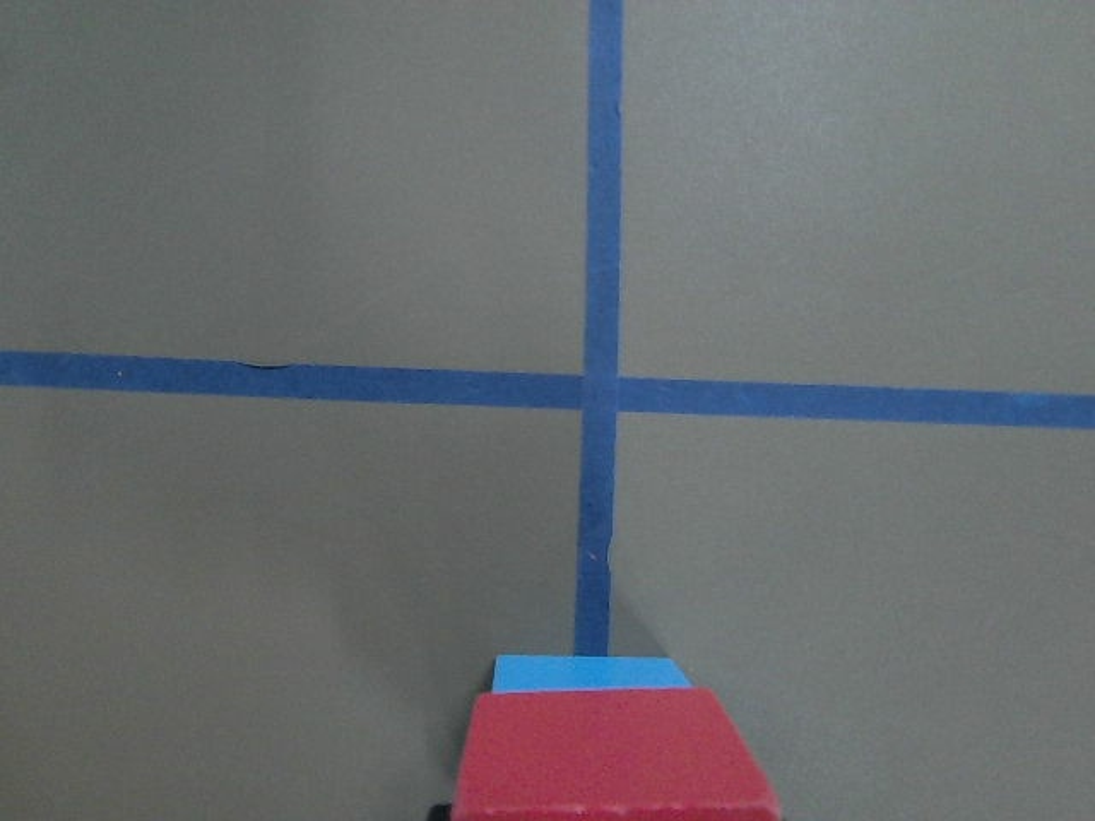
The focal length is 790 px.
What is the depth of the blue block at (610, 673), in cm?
21.4
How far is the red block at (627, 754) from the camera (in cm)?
14.6
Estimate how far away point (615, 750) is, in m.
0.147
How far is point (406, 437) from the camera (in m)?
0.229
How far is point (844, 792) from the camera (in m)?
0.228
